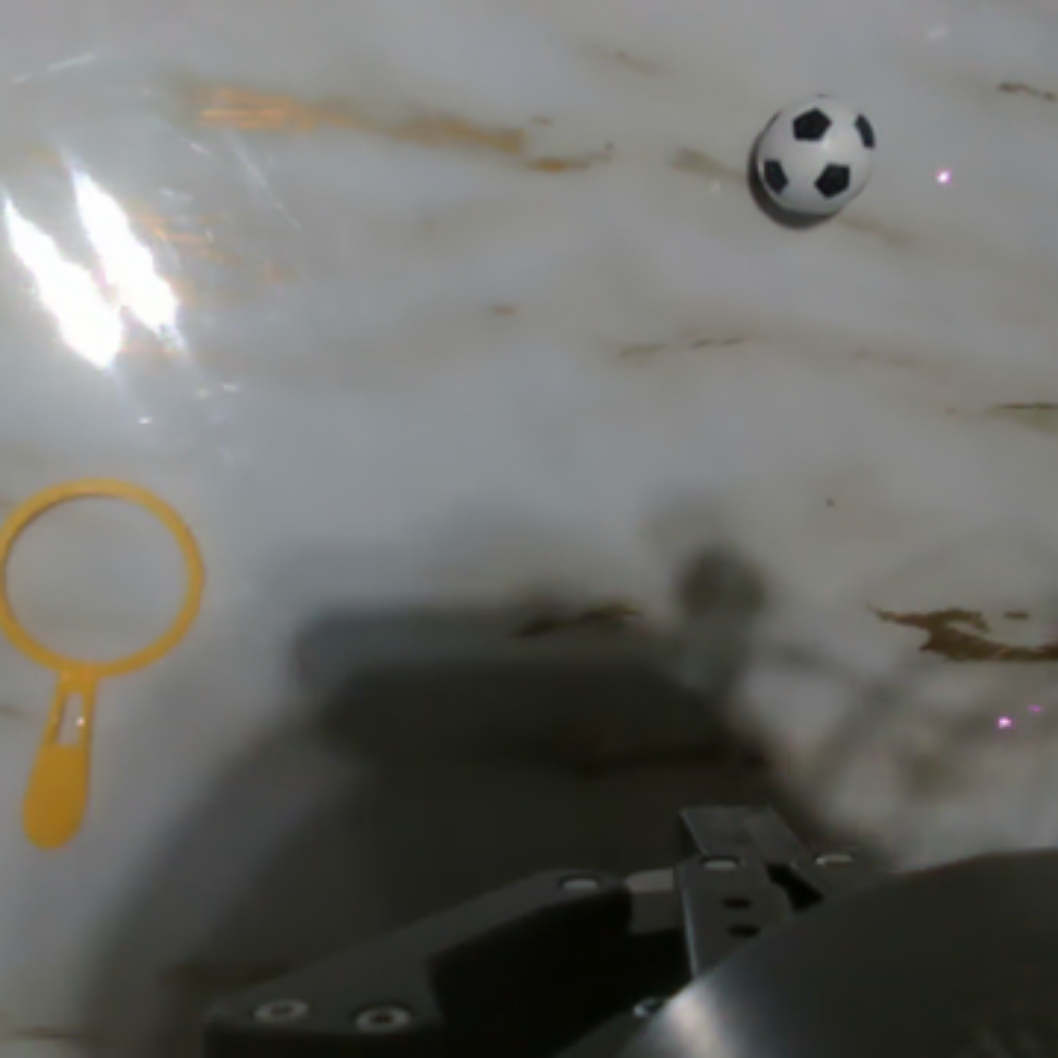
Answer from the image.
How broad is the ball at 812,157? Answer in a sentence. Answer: The ball at 812,157 is approximately 3.4cm in width.
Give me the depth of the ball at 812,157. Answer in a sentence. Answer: The distance between the lens and the ball at 812,157 is 39.9cm.
